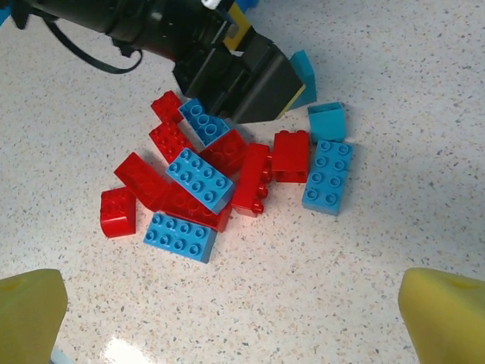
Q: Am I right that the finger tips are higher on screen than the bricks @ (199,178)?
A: No.
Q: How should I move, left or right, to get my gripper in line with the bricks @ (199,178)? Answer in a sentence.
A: To reach the bricks @ (199,178), the hand has to go left.
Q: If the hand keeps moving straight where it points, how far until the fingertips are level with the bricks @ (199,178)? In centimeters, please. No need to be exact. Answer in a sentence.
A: Looking down the gripper's axis, the fingertips are behind the bricks @ (199,178) by 20 cm.
